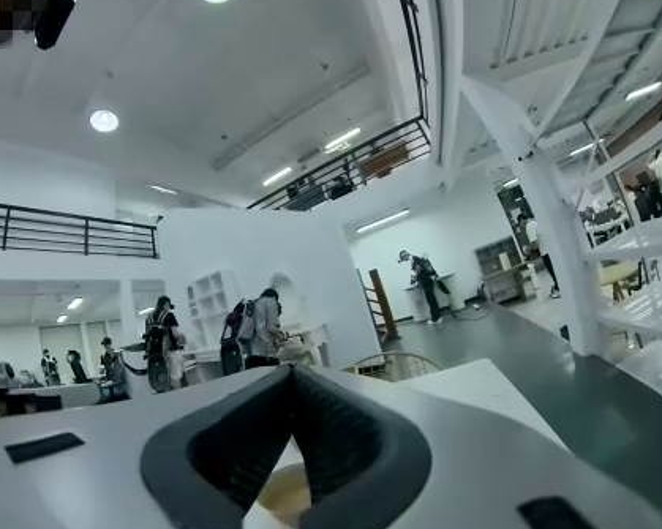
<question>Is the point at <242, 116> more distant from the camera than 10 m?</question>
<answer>no</answer>
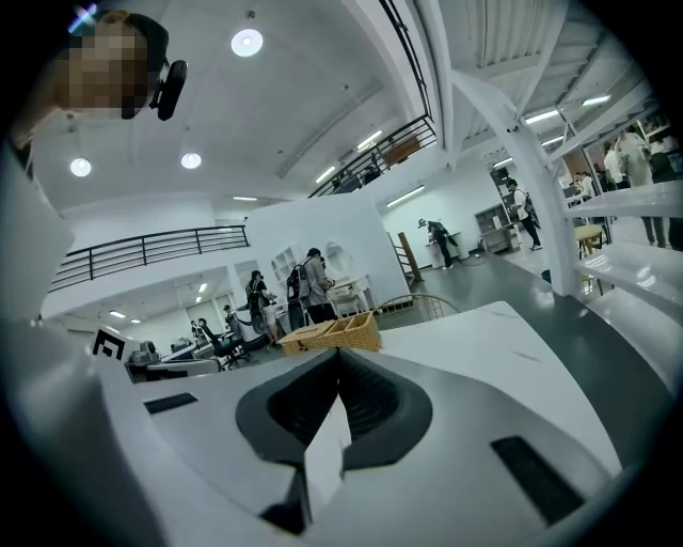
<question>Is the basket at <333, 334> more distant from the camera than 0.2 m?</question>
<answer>yes</answer>
